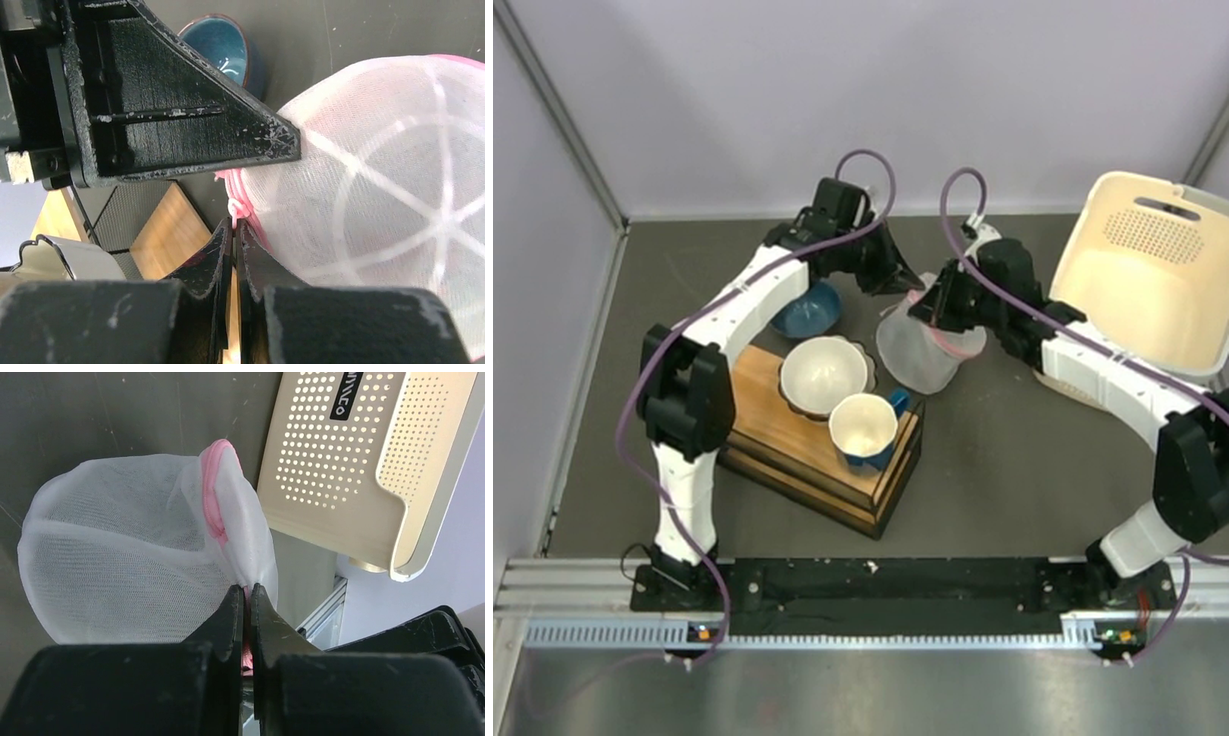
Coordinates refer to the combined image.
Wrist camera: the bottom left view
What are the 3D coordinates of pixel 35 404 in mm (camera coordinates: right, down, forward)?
(-146, -103, 203)

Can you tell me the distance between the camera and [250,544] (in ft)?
0.495

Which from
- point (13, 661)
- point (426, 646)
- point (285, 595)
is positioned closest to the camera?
point (426, 646)

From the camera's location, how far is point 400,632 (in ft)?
0.524

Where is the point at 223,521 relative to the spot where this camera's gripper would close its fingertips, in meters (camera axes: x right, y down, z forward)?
(-0.013, -0.036, 0.006)

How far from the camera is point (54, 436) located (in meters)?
0.217

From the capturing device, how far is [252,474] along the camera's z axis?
0.392 metres

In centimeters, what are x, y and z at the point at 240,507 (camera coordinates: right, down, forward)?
(-0.3, -2.5, 15.4)

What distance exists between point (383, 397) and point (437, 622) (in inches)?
9.38

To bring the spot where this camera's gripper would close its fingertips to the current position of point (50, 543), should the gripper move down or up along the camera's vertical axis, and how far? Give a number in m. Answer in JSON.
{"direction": "up", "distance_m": 0.026}

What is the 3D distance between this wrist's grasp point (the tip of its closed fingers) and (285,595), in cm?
42.7

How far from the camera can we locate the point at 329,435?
0.324 meters

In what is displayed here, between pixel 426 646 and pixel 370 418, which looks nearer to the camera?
pixel 426 646

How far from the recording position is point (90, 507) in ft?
0.624

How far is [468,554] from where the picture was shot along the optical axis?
0.584 metres

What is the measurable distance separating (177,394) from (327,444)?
0.165 meters

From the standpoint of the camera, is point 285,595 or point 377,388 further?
point 285,595

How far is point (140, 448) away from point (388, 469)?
44.3 cm

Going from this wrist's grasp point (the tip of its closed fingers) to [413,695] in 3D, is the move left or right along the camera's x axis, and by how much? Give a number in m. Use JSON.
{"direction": "right", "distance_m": 0.016}

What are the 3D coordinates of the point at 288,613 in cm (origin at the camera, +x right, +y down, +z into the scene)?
(8.5, 12.0, 60.2)

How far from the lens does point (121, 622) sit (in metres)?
0.171

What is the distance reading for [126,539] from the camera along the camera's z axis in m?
0.179

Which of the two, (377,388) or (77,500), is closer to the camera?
(77,500)

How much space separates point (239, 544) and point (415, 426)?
0.505m

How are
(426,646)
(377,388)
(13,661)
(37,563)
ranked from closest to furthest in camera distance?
1. (426,646)
2. (37,563)
3. (13,661)
4. (377,388)

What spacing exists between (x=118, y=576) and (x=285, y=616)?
1.513 feet

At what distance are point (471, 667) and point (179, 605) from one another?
0.145 metres
